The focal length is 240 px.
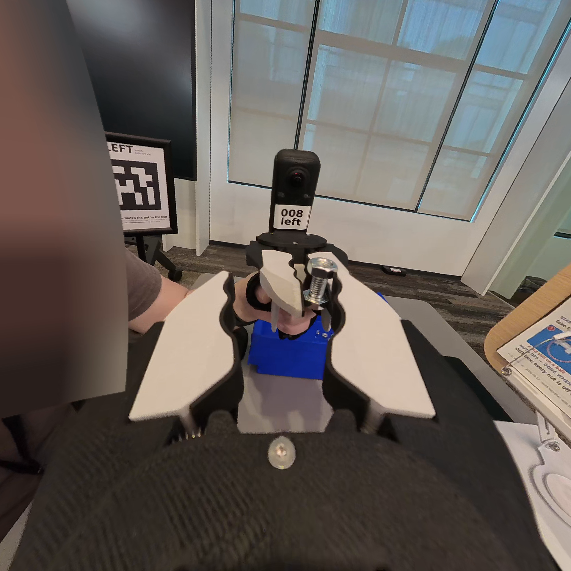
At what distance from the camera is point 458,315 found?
2.333 metres

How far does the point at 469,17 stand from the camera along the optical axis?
2.131 m

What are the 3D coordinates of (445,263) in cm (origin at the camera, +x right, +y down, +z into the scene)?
(209.0, -28.2, 313.2)

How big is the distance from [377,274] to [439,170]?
4.363ft

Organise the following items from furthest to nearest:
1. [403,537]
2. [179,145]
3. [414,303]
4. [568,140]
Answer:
1. [568,140]
2. [179,145]
3. [414,303]
4. [403,537]

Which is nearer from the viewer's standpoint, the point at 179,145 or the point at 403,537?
the point at 403,537

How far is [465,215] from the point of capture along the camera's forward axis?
2920mm

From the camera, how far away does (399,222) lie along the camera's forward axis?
9.440ft

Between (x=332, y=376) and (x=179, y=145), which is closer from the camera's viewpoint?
(x=332, y=376)

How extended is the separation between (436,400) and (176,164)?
1.484 m

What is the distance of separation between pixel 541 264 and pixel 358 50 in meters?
3.381

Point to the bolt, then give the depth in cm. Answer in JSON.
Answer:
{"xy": [319, 282], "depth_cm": 15.1}

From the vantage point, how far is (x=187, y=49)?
1045 millimetres

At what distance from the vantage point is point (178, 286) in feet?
1.499

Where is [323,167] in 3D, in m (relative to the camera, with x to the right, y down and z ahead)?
(0.424, -1.309, 2.659)

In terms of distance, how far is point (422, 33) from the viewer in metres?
2.175

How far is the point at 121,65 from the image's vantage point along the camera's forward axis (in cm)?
106.0

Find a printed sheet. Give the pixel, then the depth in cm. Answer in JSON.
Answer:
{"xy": [544, 355], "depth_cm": 32.3}

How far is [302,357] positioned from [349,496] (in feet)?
1.255
